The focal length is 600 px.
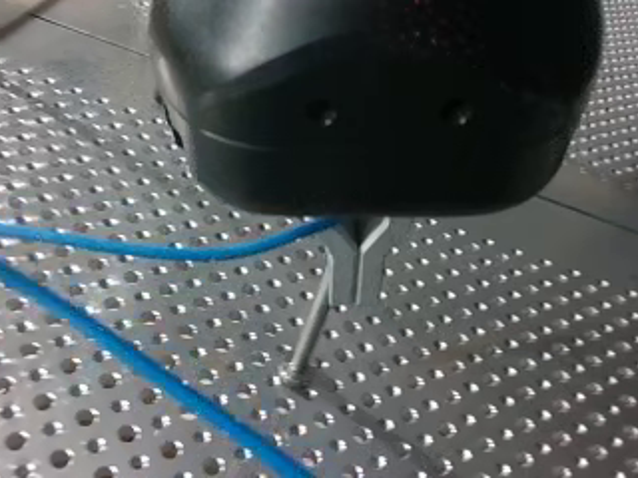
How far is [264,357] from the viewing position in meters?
0.307

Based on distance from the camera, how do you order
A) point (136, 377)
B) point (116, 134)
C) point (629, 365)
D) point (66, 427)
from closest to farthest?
point (66, 427) → point (136, 377) → point (629, 365) → point (116, 134)

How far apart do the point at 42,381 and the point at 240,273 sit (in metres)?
0.118

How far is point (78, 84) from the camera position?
1.401ft

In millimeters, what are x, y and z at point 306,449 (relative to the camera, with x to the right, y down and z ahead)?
(-6, 97, 276)

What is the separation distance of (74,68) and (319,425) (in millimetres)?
315

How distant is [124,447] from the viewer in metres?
0.258

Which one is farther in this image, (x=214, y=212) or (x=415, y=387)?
(x=214, y=212)

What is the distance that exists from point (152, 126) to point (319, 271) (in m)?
0.160

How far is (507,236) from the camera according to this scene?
41.9 centimetres

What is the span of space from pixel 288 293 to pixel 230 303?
0.110 feet

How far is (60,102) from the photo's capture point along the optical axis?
16.14 inches

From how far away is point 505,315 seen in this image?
36.4 cm

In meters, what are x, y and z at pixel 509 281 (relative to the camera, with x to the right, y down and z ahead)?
(0.121, 0.027, 0.386)

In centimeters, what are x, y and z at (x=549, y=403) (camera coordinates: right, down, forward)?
(12.3, 8.8, 32.6)

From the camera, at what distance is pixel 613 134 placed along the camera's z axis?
1.792 ft

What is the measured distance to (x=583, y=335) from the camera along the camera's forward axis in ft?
1.203

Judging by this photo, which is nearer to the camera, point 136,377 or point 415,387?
point 136,377

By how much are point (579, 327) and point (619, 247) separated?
0.098m

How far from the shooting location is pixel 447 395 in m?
0.318

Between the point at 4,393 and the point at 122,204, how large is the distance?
0.134m

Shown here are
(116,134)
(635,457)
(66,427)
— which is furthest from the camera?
(116,134)
